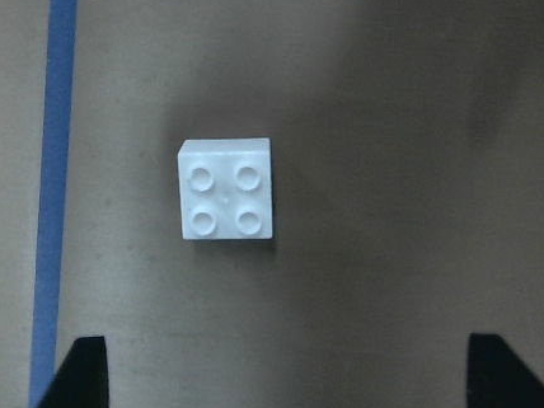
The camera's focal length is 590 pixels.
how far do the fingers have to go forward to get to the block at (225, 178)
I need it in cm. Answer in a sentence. The forward offset of the block at (225, 178) from the gripper's fingertips along the tool axis is 3.1 centimetres.
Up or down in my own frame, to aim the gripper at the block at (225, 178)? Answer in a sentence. To aim directly at the block at (225, 178), the end effector must shift, in its own frame, up.
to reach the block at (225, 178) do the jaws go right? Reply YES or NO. NO
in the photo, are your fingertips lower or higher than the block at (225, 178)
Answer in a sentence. The fingertips are lower in the photo.
